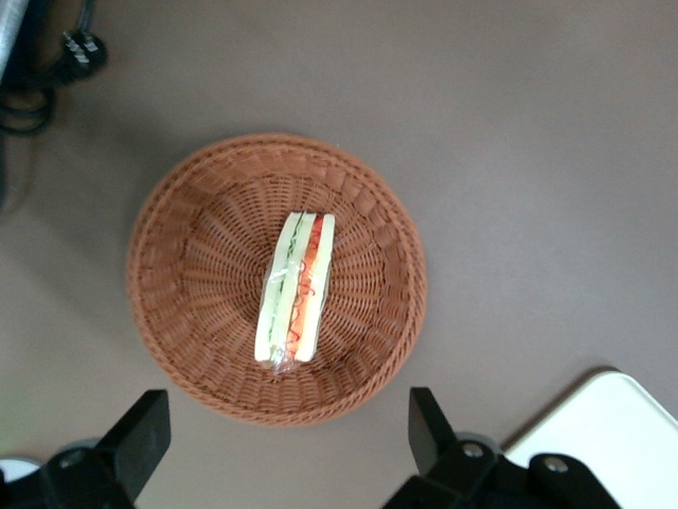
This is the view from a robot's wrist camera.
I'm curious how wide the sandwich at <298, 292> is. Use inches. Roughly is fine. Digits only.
2

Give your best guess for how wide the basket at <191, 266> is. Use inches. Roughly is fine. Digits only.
12

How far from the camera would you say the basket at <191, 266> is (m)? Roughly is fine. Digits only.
0.45

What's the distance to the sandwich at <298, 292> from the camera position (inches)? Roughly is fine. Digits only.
14

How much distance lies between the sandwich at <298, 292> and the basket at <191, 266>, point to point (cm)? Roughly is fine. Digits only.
16

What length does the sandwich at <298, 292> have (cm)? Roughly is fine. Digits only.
15

